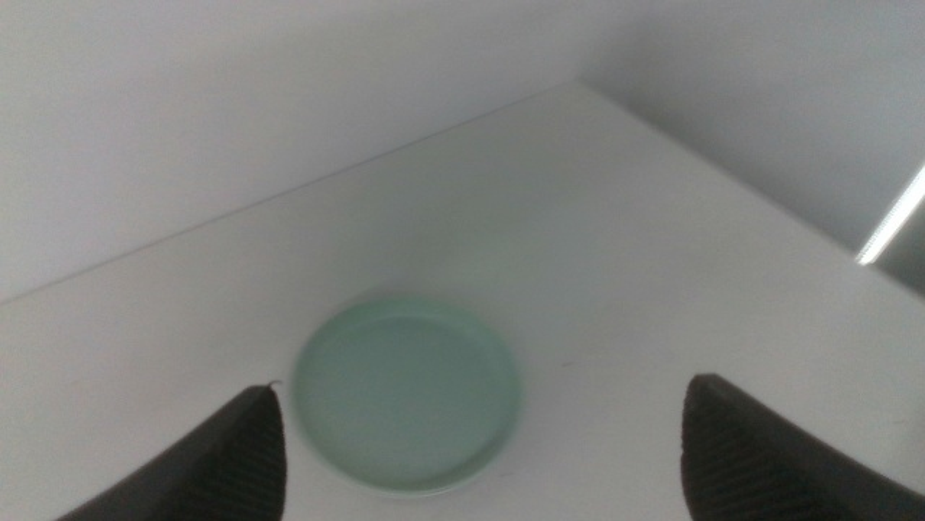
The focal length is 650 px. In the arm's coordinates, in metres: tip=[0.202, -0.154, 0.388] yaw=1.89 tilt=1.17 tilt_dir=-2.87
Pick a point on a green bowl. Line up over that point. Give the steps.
Green bowl: at (405, 391)
Going straight down, the gripper lands: below the picture
Gap right in the picture ~ -0.022 m
Gap up in the picture ~ 0.253 m
Picture right, in the arm's axes = (cos(yaw), sin(yaw)) = (cos(1.89), sin(1.89)) = (-0.314, 0.949)
Picture up, in the arm's axes = (-sin(yaw), cos(yaw)) = (-0.949, -0.314)
Move = gap right * picture right + gap up * picture up = -0.022 * (-0.314, 0.949) + 0.253 * (-0.949, -0.314) = (-0.233, -0.100) m
Goal = tip + move = (0.202, -0.154) + (-0.233, -0.100) = (-0.031, -0.254) m
Length of the move = sqrt((-0.233)**2 + (-0.100)**2) = 0.254 m
Already lined up (within 0.02 m)? 0.254 >= 0.02, so no
